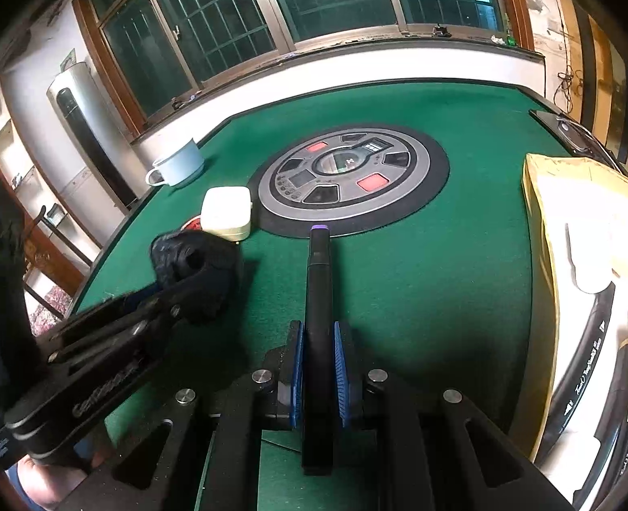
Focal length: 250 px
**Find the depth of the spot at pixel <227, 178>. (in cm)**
Maybe 32.9 cm.

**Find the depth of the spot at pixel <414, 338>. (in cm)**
Maybe 12.0 cm.

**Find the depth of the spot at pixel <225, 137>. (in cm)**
Maybe 50.3 cm.

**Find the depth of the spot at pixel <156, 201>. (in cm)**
Maybe 39.1 cm.

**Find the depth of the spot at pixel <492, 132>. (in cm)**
Maybe 23.3 cm.

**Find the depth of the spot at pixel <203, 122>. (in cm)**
Maybe 130.1 cm.

